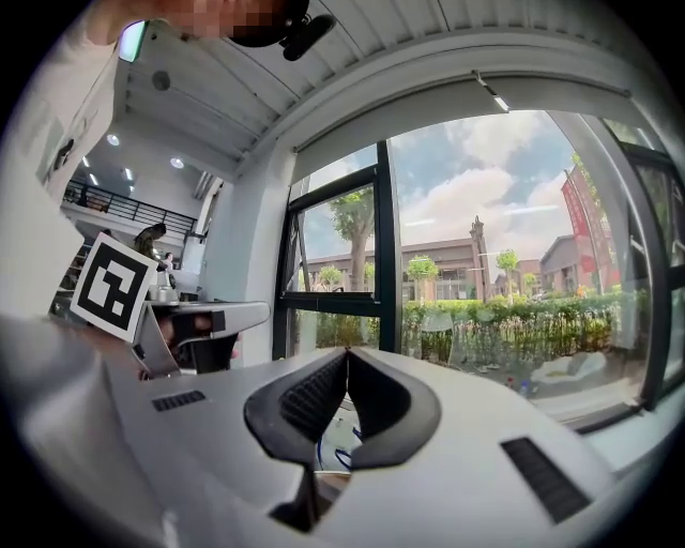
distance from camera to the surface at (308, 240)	1271 mm
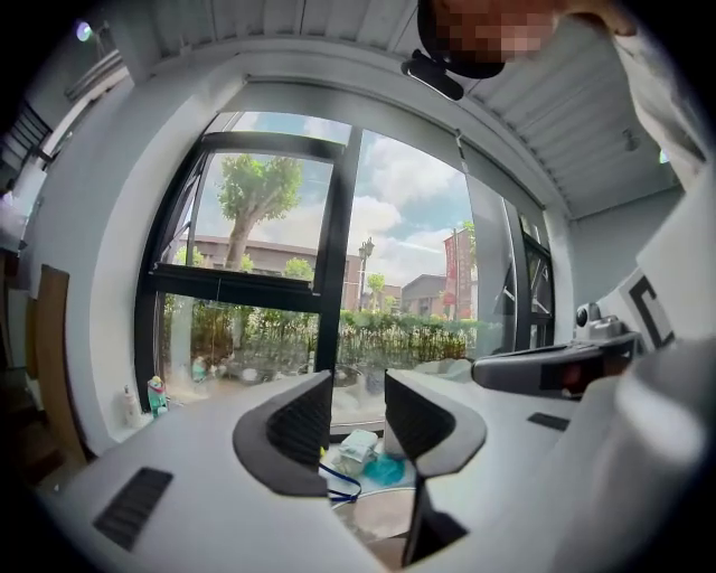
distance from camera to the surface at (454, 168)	961 mm
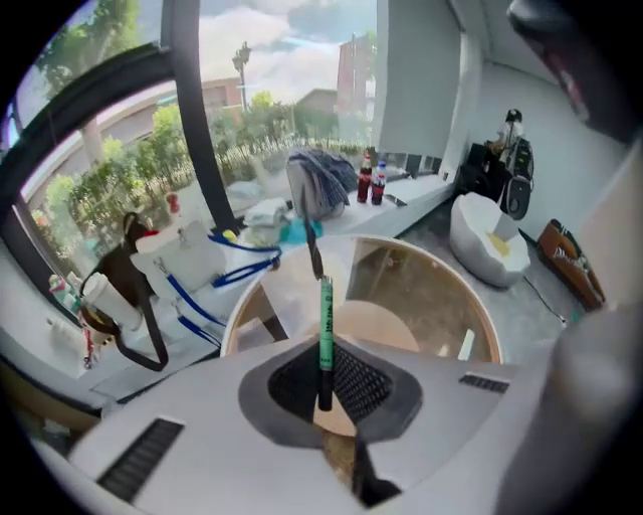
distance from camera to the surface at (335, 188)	523 mm
